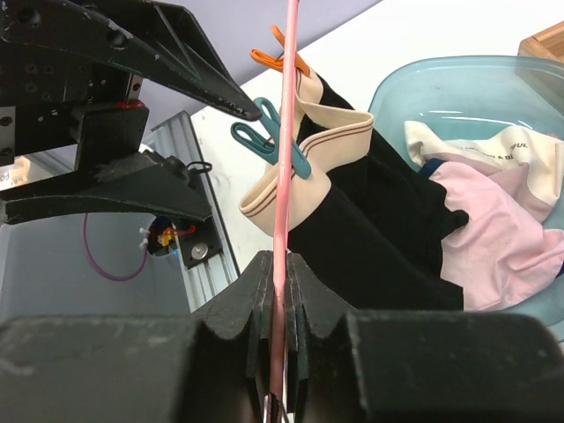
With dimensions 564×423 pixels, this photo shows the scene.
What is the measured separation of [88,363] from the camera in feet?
0.097

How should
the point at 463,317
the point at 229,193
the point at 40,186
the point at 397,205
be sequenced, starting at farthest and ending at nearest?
the point at 229,193 > the point at 397,205 > the point at 40,186 > the point at 463,317

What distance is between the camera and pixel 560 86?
1.353 ft

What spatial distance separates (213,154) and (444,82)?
415mm

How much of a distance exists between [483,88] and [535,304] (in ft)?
0.950

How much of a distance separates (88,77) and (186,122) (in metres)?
0.582

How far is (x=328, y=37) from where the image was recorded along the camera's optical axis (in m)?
0.724

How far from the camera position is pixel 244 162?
63.5 centimetres

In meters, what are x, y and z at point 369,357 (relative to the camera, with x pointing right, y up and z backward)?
(0.008, -0.013, -0.031)

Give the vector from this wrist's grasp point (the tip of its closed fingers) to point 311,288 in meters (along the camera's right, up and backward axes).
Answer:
(0.012, -0.003, 0.053)

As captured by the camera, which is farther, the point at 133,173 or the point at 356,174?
the point at 356,174

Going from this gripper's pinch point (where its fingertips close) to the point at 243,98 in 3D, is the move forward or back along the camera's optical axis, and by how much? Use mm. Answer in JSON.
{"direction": "forward", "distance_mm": 45}

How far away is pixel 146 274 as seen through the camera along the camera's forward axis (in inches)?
23.26

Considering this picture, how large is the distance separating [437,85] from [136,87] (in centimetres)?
42.1

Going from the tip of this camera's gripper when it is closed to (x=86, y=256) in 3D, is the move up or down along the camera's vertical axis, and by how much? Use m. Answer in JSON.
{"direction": "down", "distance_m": 0.071}

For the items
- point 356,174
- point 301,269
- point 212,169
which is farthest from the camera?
point 212,169

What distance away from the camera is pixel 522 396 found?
2.8cm

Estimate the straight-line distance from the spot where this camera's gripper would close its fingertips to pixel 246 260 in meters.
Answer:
0.389

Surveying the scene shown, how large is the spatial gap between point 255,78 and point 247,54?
0.051 m

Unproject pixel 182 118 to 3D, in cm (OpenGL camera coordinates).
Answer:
(-21.6, 20.4, -76.8)

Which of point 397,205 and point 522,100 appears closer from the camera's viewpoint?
point 397,205

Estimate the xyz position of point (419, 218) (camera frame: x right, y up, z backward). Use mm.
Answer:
(146, -9, -364)

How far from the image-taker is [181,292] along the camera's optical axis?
1.792 feet

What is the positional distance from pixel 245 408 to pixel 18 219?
203 millimetres

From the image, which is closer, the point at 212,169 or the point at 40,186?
the point at 40,186

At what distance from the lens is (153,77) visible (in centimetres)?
17.2

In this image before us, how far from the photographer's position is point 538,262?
339mm
